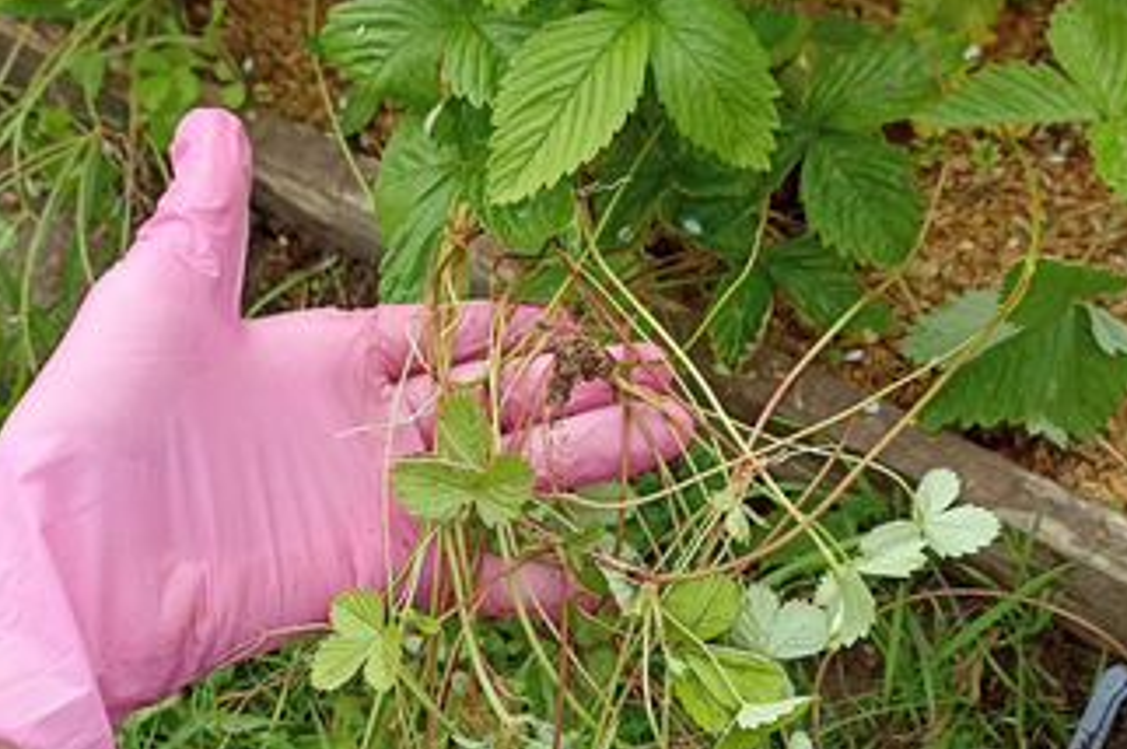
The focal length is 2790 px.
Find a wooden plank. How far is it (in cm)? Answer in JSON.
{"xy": [1034, 512], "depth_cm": 104.6}
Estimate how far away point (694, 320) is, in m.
1.062
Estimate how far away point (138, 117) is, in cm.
118.5
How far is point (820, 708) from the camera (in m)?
1.089
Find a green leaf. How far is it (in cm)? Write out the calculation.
Location: (1041, 362)
Edges: (925, 421), (1125, 288)
Size in the image = sqrt((1125 - 925)^2 + (421 - 288)^2) = 240 px
True size ≈ 8.4 cm
Distance = focal length * true size / size in the image = 2790 * 8.4 / 240 = 97.7 cm
